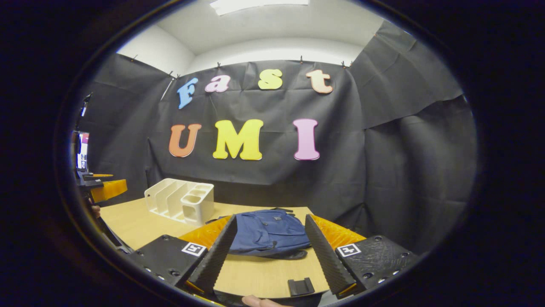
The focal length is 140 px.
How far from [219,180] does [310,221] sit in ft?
2.857

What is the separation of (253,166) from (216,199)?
389 mm

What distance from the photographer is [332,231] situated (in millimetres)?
94

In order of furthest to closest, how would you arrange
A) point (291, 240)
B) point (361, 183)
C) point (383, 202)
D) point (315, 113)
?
point (315, 113) → point (361, 183) → point (383, 202) → point (291, 240)

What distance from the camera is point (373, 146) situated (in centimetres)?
66.1

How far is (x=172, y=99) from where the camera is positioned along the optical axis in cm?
99.1

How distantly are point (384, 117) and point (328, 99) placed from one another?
45.0 centimetres

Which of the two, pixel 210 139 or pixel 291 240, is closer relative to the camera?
pixel 291 240

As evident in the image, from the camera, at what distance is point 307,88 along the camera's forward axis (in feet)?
3.071

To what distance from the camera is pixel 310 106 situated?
2.968 feet

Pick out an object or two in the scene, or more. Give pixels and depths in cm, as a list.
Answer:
- flat-lying schoolbag [268,232]: 36.6 cm

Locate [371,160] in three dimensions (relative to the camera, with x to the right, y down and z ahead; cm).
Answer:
(59.7, 2.5, 66.8)

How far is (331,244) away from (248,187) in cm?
84.8

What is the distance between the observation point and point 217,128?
36.57 inches

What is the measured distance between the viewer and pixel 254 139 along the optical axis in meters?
0.913

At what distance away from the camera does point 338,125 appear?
0.841m

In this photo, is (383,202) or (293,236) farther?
(383,202)

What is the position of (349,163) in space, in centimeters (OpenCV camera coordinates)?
(49.2, 4.6, 78.7)
